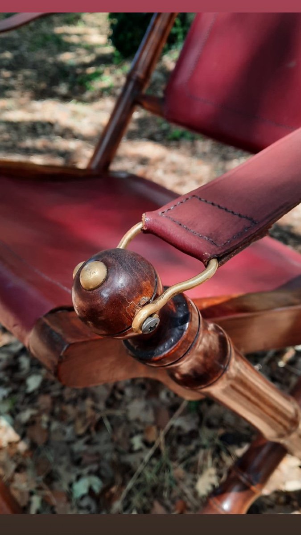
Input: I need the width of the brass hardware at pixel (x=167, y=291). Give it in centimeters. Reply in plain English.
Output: Probably around 5 centimetres.
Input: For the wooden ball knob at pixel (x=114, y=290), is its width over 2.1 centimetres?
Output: Yes.
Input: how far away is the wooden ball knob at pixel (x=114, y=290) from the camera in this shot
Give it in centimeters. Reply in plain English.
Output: About 37 centimetres.
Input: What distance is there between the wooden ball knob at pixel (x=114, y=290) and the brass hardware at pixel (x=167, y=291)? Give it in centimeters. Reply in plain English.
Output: They're about 3 centimetres apart.
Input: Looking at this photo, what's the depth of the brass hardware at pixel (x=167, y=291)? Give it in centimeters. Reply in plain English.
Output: Somewhere near 38 centimetres.
